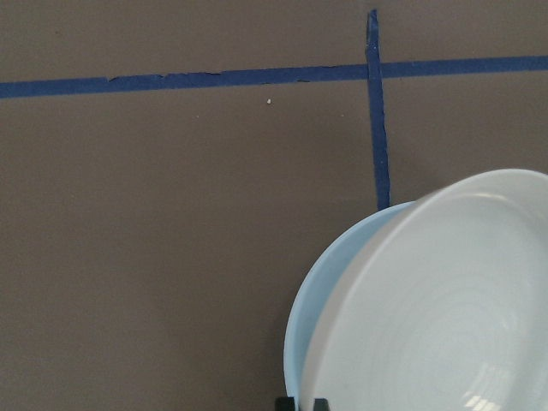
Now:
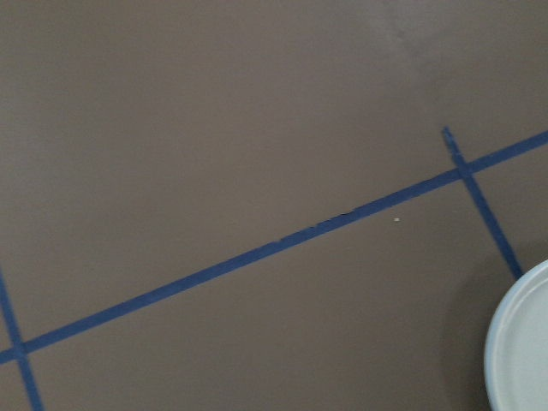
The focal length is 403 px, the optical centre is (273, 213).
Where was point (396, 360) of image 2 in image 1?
[91, 258]
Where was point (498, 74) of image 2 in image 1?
out of view
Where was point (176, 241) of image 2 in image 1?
out of view
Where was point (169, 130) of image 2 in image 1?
out of view
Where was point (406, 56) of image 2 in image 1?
out of view
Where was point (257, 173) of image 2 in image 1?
out of view
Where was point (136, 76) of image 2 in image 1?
out of view
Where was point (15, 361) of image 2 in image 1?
out of view
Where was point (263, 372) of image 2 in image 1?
out of view
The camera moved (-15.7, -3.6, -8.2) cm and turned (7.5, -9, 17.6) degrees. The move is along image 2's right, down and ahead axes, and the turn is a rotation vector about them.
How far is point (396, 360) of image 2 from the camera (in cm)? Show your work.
Match in image 1: (91, 258)
Lens distortion: small
Corrected for the turn = (91, 258) rotated by (-7.5, 9, -17.6) degrees = (187, 351)
Parallax in x = 187 - 396 = -209 px
Pixels from centre = 187 - 273 = -86 px
Depth = (focal length * move right - pixels from centre * move ahead) / parallax = (403 * (-15.7) - (-86) * (-8.2)) / (-209) = (-6327.1 - 705.2) / (-209) = -7032.3 / (-209) = 33.6 cm
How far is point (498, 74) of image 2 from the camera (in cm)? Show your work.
Match in image 1: out of view, so can't triangulate
Estimated depth: about 35.6 cm
